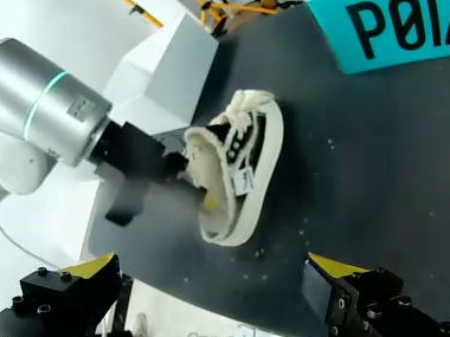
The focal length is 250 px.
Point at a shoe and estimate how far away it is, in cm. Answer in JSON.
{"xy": [231, 154], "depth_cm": 33.3}
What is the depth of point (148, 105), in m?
0.54
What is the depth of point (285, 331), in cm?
26.4
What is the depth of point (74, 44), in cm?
143.9
